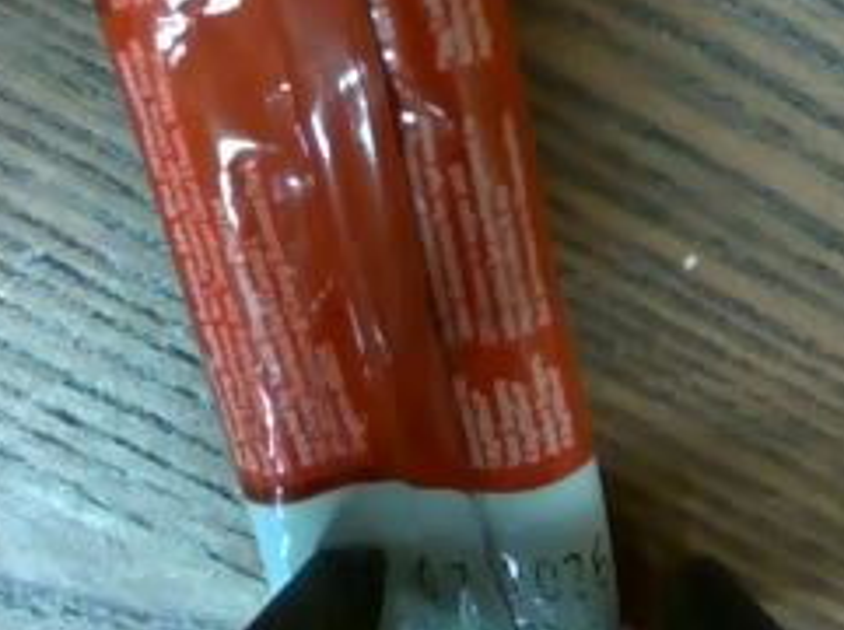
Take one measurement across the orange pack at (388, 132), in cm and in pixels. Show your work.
Real size ≈ 2.9 cm
Edges: (158, 200), (524, 92)
Apparent size = √((524 - 158)² + (200 - 92)²) = 382 px
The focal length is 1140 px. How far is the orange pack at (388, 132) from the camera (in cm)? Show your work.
Distance from the camera = focal length × real size / apparent size = 1140 × 2.9 / 382 = 8.7 cm
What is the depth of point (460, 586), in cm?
9.1
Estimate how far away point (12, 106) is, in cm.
8.8
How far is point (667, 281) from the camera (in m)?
0.092
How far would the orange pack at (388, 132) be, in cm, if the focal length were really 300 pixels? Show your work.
Distance from the camera = focal length × real size / apparent size = 300 × 2.9 / 382 = 2.3 cm
